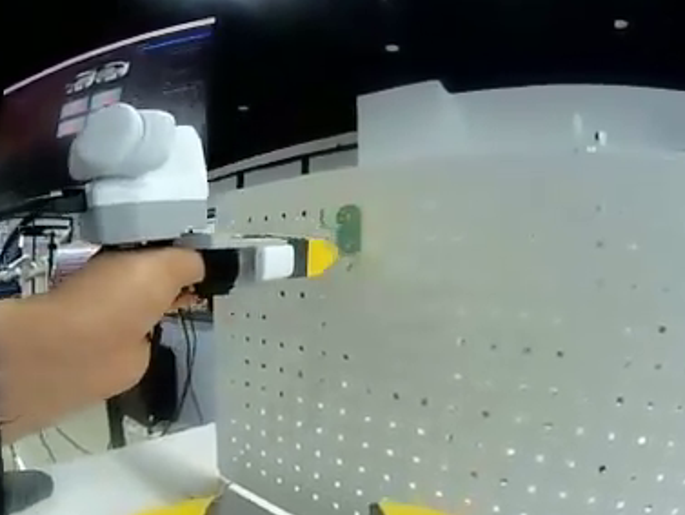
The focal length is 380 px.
Operator: depth check: pixel (151,71) vs pixel (248,144), which is farther
Robot: Pixel (248,144).
Operator: How long would a straight line from pixel (97,162) to pixel (151,71) be in m?
Robot: ~0.590 m.
Operator: Give the 3D distance separating pixel (347,372) and pixel (248,144). (Unit: m)
Robot: ~4.402 m.
Operator: How far off is pixel (137,281) from pixel (380,366) in m?
Robot: ~0.211 m.
Operator: does pixel (380,366) sit closer to the lens than pixel (137,281) does
True or false?
Robot: False.
Operator: Give the depth of pixel (97,162) relative to the camera. (Unit: m)
Robot: ~0.155 m.
